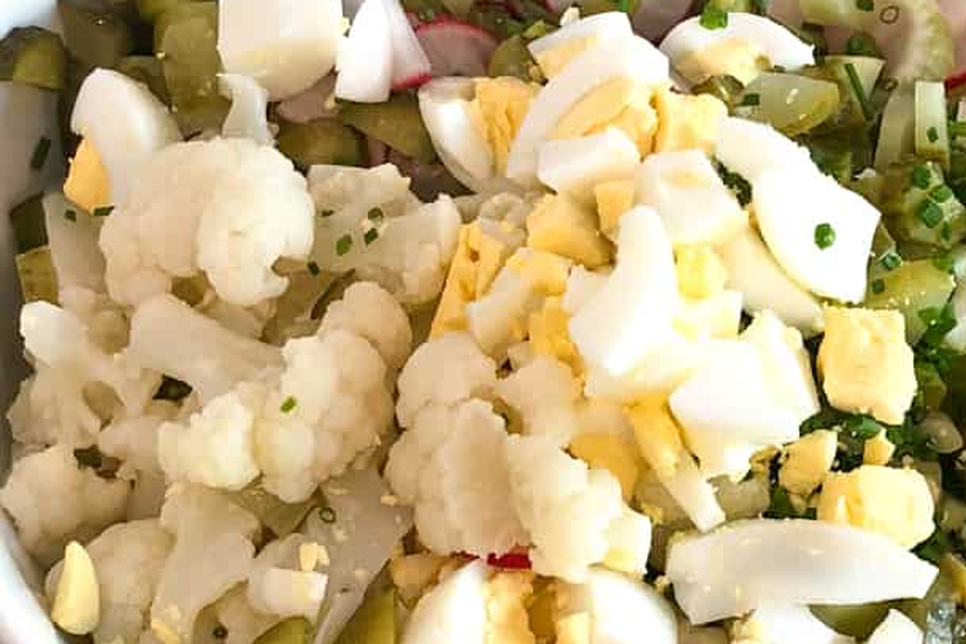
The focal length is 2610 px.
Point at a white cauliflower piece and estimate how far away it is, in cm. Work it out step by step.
Pixel: (299, 408)
Edges: (186, 481), (408, 325)
Size in pixels = √((408 − 186)² + (481 − 325)²) = 271 px
Real size ≈ 4.3 cm
Depth = focal length × real size ÷ size in pixels = 2610 × 4.3 ÷ 271 = 41.4 cm
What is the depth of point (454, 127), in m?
0.442
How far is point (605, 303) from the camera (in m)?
0.391
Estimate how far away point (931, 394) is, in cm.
42.0
